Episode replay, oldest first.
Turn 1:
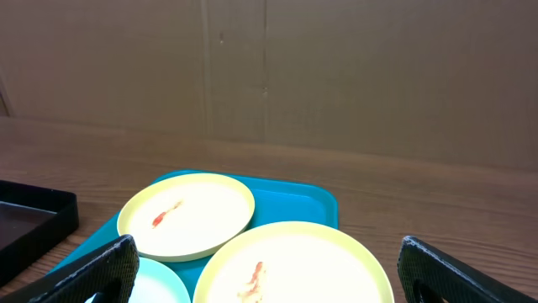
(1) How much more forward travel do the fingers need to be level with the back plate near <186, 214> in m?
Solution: 0.253
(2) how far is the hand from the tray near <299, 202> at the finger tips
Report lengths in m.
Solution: 0.342
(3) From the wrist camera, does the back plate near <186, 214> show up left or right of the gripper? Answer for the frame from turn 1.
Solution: left
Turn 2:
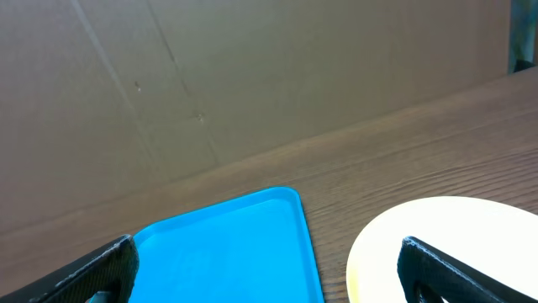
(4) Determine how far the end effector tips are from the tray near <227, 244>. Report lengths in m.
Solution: 0.316
